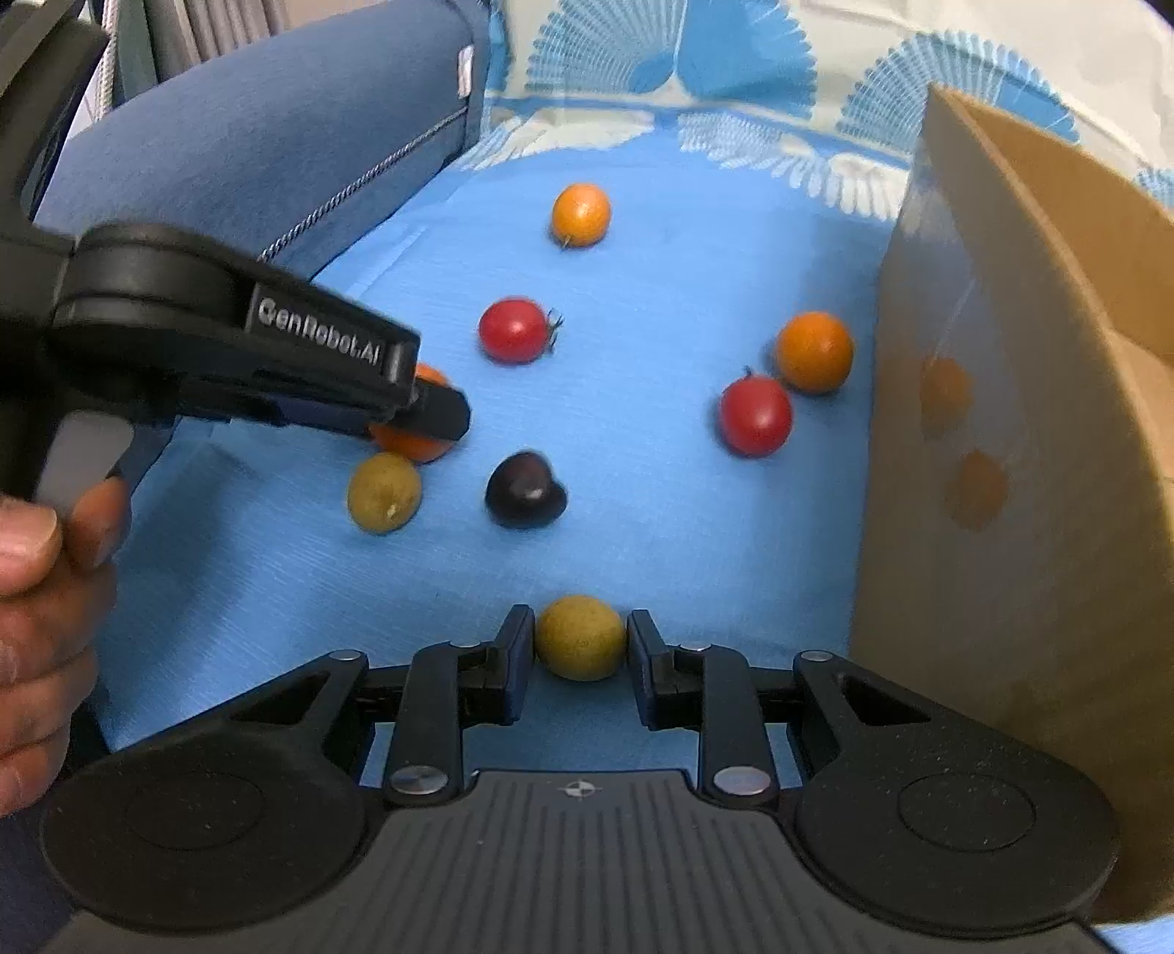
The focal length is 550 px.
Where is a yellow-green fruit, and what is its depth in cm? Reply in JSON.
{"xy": [580, 641], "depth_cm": 13.4}
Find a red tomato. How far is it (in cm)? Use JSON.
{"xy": [756, 405], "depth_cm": 20.7}
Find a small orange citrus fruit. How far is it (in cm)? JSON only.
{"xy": [813, 349], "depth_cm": 22.5}
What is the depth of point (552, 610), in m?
0.141
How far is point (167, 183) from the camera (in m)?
0.197
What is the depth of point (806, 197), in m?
0.340
